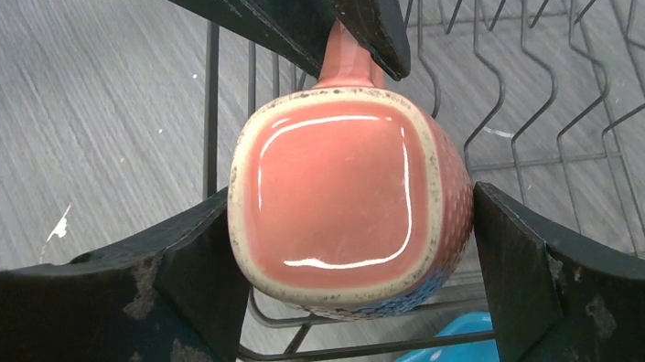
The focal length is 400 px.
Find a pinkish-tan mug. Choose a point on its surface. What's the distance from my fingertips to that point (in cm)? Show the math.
Where the fingertips would meet: pixel (368, 188), depth ≈ 14.9 cm
Pinkish-tan mug: pixel (350, 183), depth ≈ 8.6 cm
Forward = object depth - fingertip depth = 8.6 - 14.9 = -6.3 cm
Right of the fingertips ≈ -0.2 cm
Down from the fingertips ≈ -0.8 cm
Straight-line distance = √(forward² + right² + down²) = √((-6.3)² + (-0.2)² + (-0.8)²) = 6.4 cm
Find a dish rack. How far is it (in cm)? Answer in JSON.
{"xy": [609, 158], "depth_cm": 27.4}
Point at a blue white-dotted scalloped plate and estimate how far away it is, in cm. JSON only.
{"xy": [478, 321], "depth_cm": 22.2}
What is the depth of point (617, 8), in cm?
31.4
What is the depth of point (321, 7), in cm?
12.9
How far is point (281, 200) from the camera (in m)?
0.09
